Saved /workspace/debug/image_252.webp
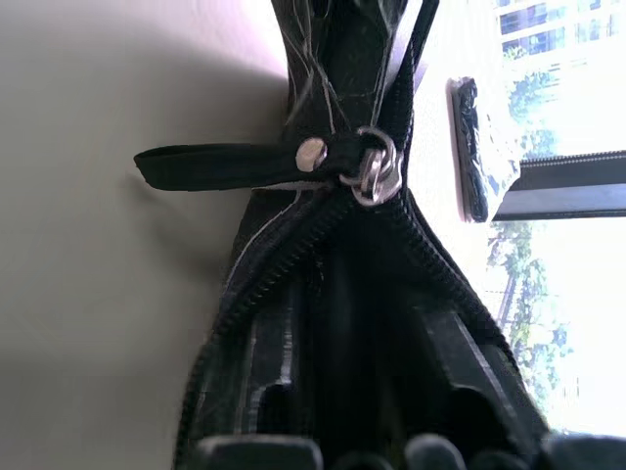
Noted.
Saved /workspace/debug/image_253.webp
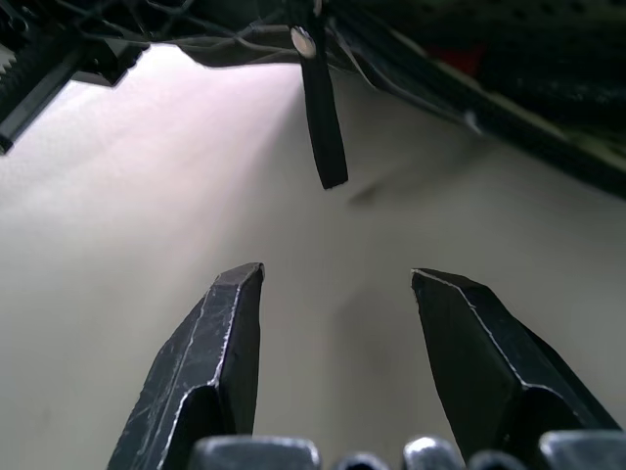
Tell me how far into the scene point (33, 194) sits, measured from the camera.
About 0.212m.
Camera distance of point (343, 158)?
About 0.117m.
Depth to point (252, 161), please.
About 0.182m.
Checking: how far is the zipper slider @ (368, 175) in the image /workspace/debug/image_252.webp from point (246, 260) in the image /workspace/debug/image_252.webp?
About 0.027m.
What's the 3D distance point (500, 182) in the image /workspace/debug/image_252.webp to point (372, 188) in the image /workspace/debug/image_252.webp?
About 0.478m.
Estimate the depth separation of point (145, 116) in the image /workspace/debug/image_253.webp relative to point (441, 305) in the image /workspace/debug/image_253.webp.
About 0.139m.
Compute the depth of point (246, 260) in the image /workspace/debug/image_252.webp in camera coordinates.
About 0.071m.
